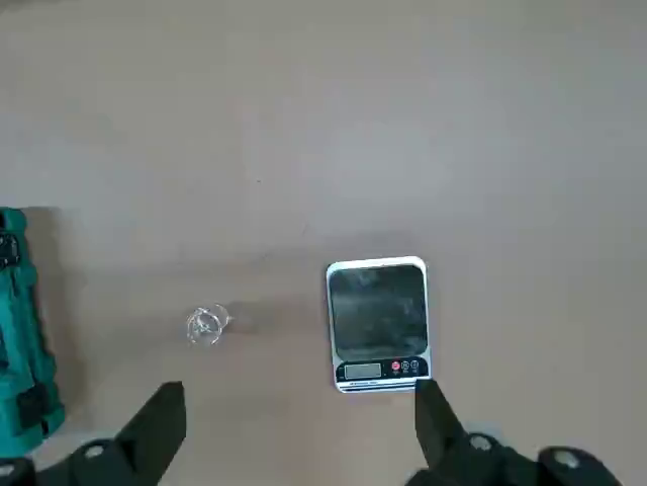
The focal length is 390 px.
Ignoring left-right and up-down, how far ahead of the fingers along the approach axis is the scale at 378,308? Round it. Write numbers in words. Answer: sixteen inches
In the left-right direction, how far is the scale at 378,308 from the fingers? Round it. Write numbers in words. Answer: three inches to the right
